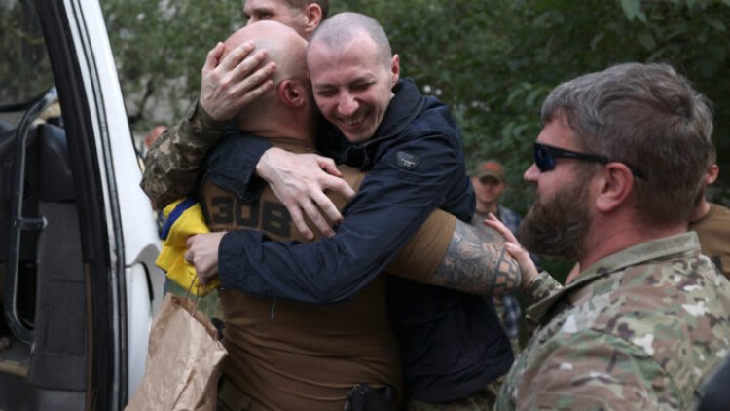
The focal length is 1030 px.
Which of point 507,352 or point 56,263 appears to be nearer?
point 507,352

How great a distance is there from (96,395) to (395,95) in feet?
4.47

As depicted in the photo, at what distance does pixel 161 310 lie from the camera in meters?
2.49

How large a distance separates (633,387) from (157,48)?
11529 mm

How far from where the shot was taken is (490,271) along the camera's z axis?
2.31 m

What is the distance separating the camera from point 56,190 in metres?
3.59

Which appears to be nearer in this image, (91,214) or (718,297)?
(718,297)

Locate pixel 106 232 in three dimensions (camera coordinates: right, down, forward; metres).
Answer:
(-0.76, 0.08, 3.05)

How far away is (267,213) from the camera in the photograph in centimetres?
237

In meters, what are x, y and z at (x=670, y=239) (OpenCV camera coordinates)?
(0.52, 0.06, 1.78)

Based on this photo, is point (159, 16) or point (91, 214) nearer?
point (91, 214)

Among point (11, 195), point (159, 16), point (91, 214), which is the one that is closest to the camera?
point (91, 214)

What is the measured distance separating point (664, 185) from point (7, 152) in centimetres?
269

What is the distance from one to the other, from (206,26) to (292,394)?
28.8 feet

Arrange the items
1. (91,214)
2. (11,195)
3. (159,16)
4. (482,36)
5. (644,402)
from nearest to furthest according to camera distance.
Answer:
1. (644,402)
2. (91,214)
3. (11,195)
4. (482,36)
5. (159,16)

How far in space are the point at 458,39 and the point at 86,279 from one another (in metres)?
4.43

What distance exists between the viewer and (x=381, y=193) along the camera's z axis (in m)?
2.18

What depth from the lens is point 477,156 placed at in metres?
7.38

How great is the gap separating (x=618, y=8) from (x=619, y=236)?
11.4 feet

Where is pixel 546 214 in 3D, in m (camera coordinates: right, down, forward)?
(0.33, 0.02, 1.90)

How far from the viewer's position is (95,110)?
3086mm

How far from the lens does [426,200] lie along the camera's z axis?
2213mm

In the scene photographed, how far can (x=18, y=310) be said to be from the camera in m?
3.90
